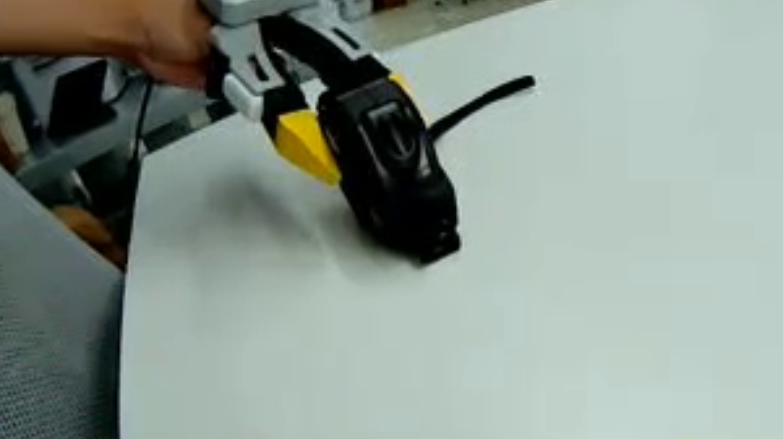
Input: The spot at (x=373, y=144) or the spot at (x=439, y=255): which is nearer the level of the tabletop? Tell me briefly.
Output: The spot at (x=439, y=255) is lower.
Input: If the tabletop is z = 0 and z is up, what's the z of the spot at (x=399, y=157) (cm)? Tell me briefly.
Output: It's 5.2 cm up.
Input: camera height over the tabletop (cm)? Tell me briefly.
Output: The camera is at 16.5 cm.
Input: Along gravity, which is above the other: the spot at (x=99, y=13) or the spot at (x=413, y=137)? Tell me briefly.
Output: The spot at (x=99, y=13) is higher.
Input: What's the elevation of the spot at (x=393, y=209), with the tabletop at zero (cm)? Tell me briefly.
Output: It's 2.9 cm up.
